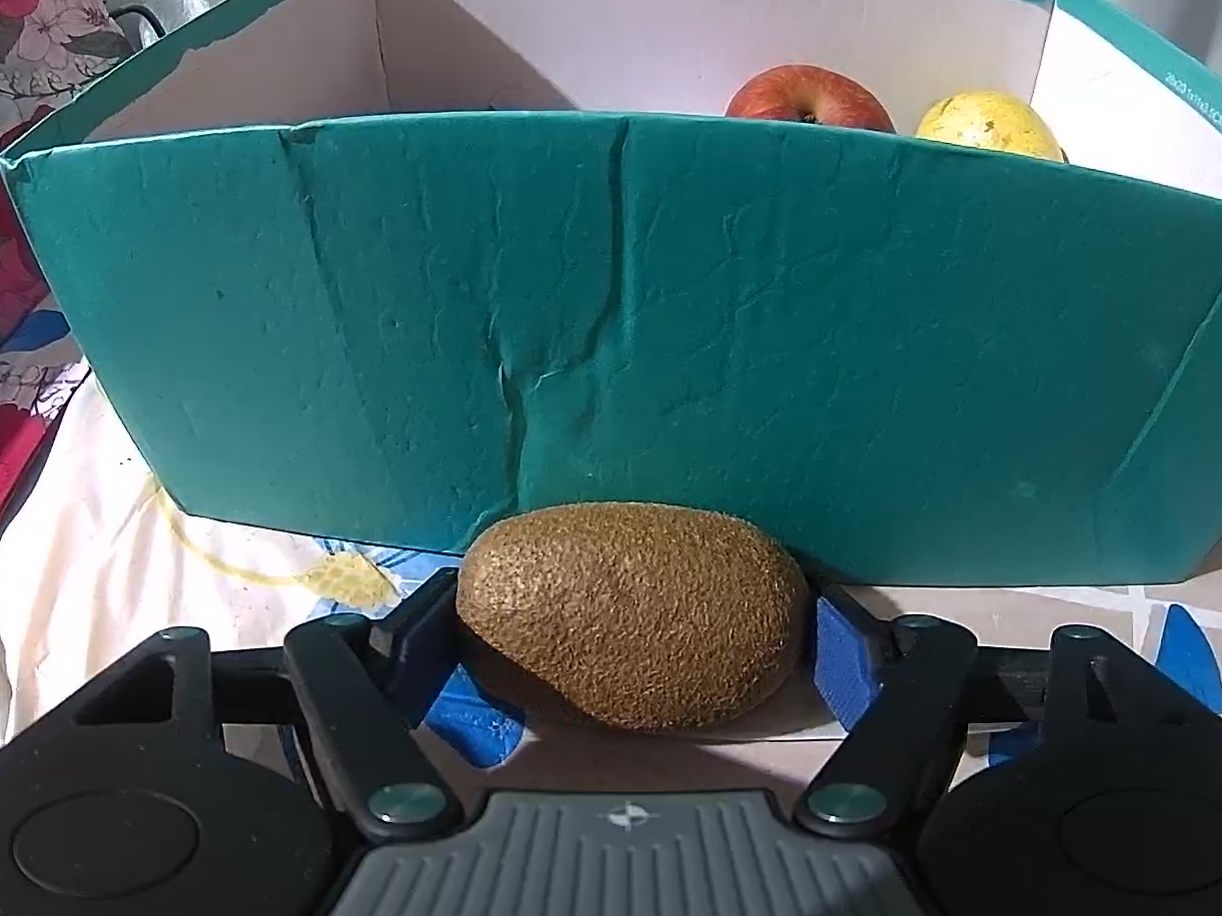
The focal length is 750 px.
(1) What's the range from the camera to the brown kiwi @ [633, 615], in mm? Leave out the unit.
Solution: 122
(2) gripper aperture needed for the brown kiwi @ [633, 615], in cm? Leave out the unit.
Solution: 4.2
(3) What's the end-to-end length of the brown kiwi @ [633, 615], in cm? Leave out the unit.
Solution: 6.3
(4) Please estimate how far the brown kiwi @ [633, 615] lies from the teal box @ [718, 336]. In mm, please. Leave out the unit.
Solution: 48
